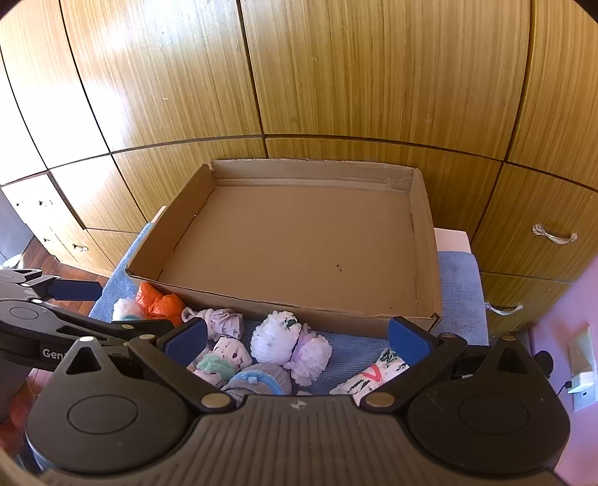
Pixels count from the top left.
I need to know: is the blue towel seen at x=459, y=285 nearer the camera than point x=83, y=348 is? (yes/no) no
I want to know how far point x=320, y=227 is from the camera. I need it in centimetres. It's about 36.3 centimetres away.
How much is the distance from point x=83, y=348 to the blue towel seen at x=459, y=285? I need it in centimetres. Close to 30.9 centimetres.
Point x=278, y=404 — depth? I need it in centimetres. It's 5.5 centimetres away.
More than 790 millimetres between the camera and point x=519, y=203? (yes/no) no
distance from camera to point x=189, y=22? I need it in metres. I'd estimate 0.255 metres.
